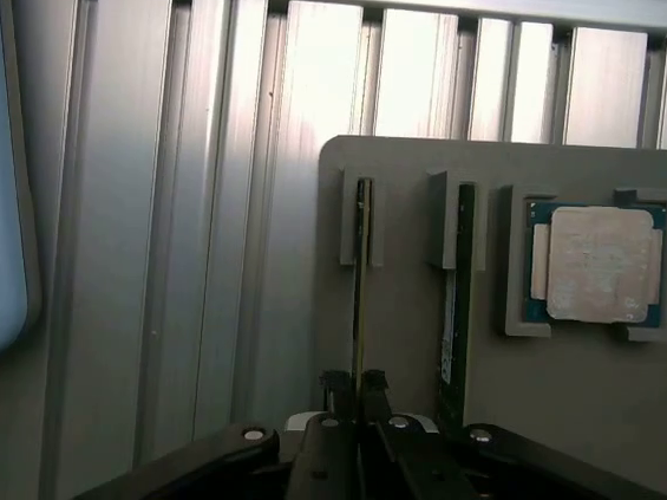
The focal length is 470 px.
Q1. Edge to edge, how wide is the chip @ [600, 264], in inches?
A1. about 2.0 inches

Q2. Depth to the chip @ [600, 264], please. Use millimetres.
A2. about 174 millimetres

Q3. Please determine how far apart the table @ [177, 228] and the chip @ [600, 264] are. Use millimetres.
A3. about 167 millimetres

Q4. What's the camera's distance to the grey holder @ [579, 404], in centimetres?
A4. about 18.8 centimetres

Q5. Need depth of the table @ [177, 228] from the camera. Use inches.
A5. about 7.6 inches

